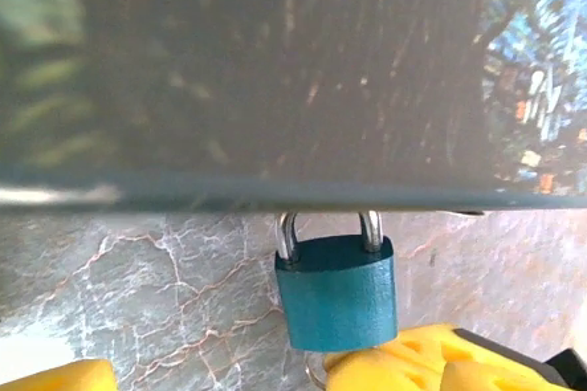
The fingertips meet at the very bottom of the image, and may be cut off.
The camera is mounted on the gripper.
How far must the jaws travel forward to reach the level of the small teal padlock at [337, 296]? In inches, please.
around 1.0 in
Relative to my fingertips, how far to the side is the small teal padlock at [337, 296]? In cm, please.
right: 1.3 cm
